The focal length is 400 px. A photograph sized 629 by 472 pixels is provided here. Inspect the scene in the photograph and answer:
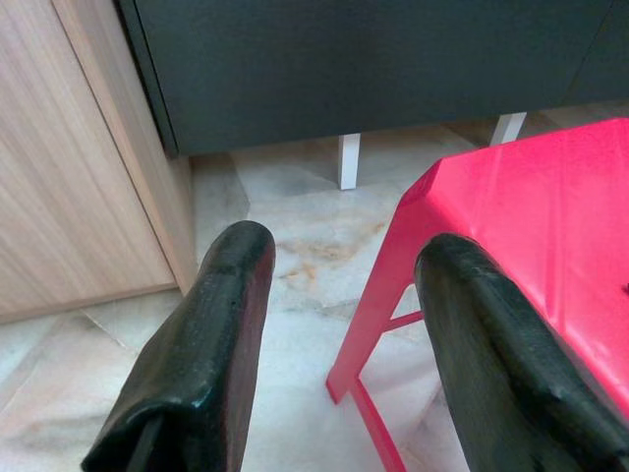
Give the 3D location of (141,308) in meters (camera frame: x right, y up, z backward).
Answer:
(-0.314, -0.133, -0.712)

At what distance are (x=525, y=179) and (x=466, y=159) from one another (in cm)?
4.3

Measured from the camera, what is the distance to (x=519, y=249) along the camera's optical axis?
9.16 inches

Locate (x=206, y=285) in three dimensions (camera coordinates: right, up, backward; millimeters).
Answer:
(-19, -9, -71)

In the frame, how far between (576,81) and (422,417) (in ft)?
2.235

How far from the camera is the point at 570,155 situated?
0.298 metres

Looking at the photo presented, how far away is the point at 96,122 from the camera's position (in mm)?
421

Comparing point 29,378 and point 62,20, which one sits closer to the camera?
point 62,20

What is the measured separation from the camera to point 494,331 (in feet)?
0.212

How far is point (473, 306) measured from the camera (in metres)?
0.071

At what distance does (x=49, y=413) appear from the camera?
59.5 centimetres

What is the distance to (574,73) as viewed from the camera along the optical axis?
74.0 centimetres

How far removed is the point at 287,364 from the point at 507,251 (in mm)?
491

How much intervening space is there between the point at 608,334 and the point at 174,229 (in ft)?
1.856

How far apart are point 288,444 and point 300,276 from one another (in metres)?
0.299

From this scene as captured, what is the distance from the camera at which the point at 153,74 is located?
21.73 inches

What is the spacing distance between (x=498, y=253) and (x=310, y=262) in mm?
577

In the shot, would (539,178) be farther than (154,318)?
No

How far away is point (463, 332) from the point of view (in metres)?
0.075

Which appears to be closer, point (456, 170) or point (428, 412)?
point (456, 170)

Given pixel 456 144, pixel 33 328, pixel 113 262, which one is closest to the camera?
pixel 113 262

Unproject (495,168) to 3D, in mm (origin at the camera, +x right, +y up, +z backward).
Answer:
(131, 48, -288)

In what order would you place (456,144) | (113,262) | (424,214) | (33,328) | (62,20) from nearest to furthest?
(424,214) < (62,20) < (113,262) < (33,328) < (456,144)
